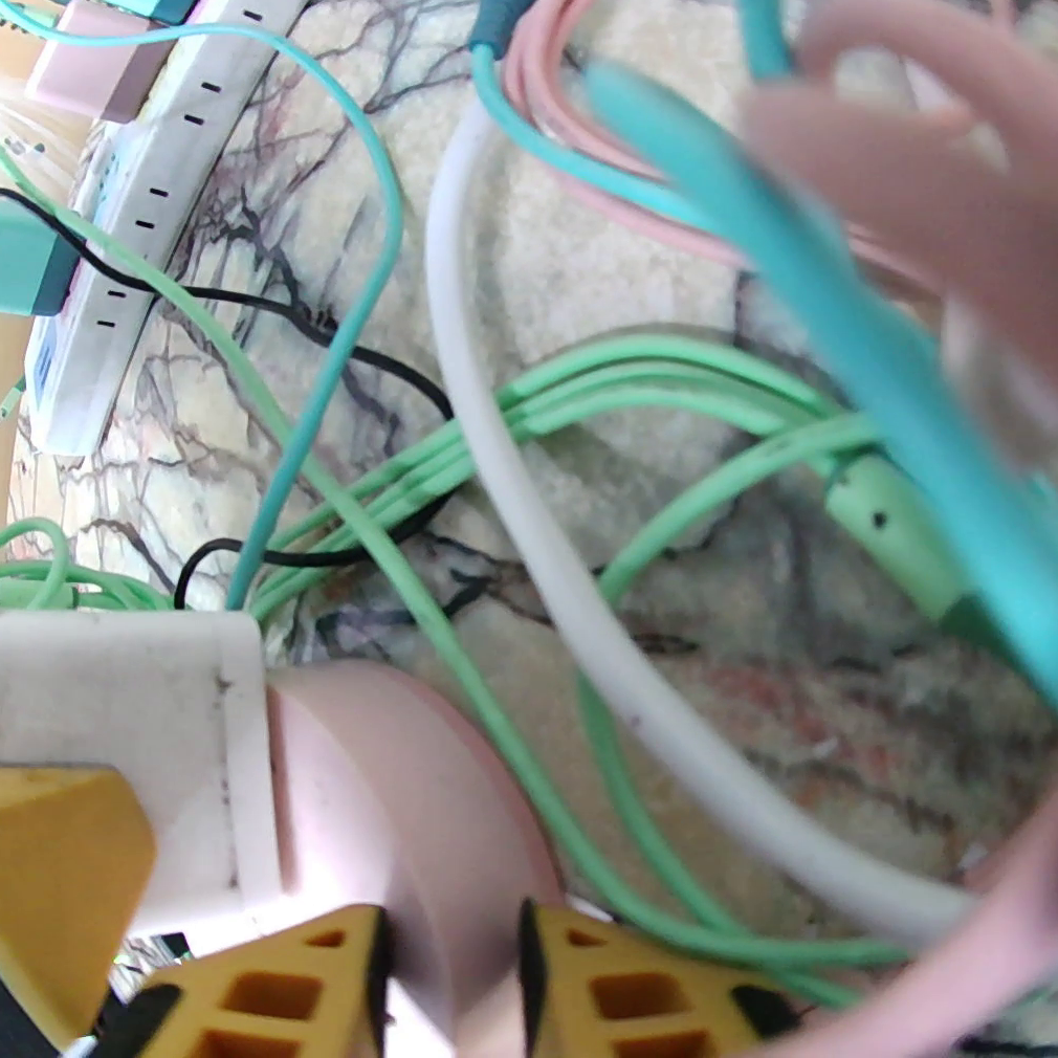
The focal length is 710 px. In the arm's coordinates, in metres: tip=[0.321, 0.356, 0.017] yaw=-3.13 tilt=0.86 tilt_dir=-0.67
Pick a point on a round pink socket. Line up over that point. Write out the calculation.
Round pink socket: pixel (394, 781)
Where the gripper would land: (479, 878)
Gap right in the image ≈ -0.013 m
Gap up in the image ≈ 0.013 m
Image right, in the arm's axes = (cos(yaw), sin(yaw)) = (cos(-3.13), sin(-3.13)) = (-1.000, -0.012)
Image up, in the arm's axes = (-sin(yaw), cos(yaw)) = (0.012, -1.000)
Move = gap right × image right + gap up × image up = -0.013 × (-1.000, -0.012) + 0.013 × (0.012, -1.000) = (0.013, -0.013) m
New position = tip + move = (0.321, 0.356) + (0.013, -0.013) = (0.334, 0.343) m
Distance to move = √(0.013² + (-0.013)²) = 0.018 m
Lined up before the move (within 0.02 m)? 0.018 < 0.02, so yes
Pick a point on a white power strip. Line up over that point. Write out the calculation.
White power strip: pixel (163, 184)
Where the gripper would land: (479, 878)
Gap right in the image ≈ -0.151 m
Gap up in the image ≈ 0.172 m
Image right, in the arm's axes = (cos(yaw), sin(yaw)) = (cos(-3.13), sin(-3.13)) = (-1.000, -0.012)
Image up, in the arm's axes = (-sin(yaw), cos(yaw)) = (0.012, -1.000)
Move = gap right × image right + gap up × image up = -0.151 × (-1.000, -0.012) + 0.172 × (0.012, -1.000) = (0.153, -0.170) m
New position = tip + move = (0.321, 0.356) + (0.153, -0.170) = (0.474, 0.186) m
Distance to move = √(0.153² + (-0.170)²) = 0.229 m
Lined up before the move (within 0.02 m)? 0.229 ≥ 0.02, so no
